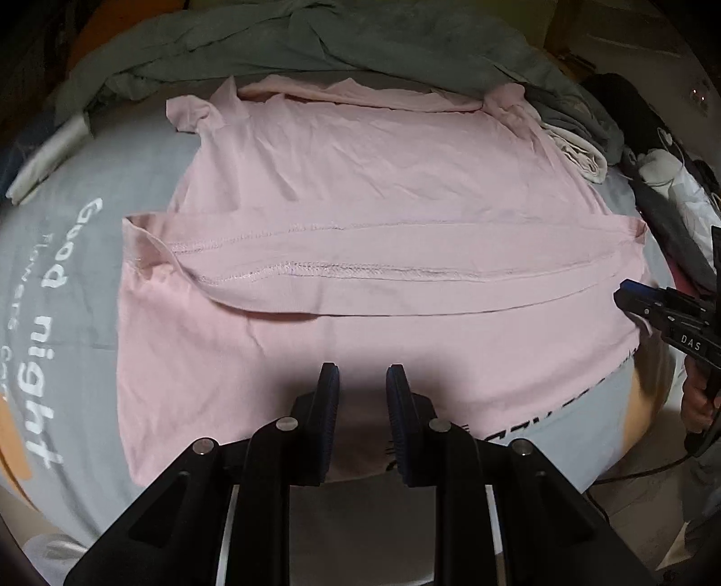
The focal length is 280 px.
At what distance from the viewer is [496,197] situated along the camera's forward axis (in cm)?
20.1

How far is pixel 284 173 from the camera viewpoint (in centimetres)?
17.7

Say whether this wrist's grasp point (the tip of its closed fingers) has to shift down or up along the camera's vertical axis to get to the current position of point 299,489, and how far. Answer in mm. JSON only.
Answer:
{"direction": "down", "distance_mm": 43}

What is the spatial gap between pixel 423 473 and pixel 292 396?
6.3cm

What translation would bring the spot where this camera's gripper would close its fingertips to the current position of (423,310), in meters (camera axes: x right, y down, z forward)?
(0.033, -0.030, 0.007)

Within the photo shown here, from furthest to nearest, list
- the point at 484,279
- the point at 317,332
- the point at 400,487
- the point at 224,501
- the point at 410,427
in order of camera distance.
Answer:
the point at 484,279 → the point at 317,332 → the point at 400,487 → the point at 410,427 → the point at 224,501

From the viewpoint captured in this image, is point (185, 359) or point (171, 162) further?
point (171, 162)

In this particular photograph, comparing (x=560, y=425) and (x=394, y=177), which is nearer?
(x=560, y=425)

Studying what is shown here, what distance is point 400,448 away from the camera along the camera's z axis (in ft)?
0.247

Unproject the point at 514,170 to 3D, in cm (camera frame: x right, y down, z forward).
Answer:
(16.4, -13.9, 23.5)

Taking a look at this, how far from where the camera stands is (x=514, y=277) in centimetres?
15.5

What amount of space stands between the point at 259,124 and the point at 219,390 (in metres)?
0.238

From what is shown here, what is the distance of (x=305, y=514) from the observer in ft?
0.288

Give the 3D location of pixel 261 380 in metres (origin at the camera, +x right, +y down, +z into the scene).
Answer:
(-0.041, 0.033, 0.109)

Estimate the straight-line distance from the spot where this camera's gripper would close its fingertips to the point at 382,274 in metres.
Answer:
0.052

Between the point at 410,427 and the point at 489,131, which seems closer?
the point at 410,427

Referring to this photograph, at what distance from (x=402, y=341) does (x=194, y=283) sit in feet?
0.343

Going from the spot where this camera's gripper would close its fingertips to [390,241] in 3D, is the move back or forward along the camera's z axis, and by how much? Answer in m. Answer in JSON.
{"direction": "forward", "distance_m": 0.026}

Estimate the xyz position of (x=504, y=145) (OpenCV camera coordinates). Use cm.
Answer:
(17.8, -19.2, 26.8)

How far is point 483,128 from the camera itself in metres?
0.287

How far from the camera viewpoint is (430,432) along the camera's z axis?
7.4 centimetres

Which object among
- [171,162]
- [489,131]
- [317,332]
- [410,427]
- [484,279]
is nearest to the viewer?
[410,427]

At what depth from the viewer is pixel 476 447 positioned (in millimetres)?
65

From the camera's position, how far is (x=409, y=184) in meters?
0.190

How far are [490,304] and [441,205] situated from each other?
0.080 meters

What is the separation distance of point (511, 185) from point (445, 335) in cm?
18.1

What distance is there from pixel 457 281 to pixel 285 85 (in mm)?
308
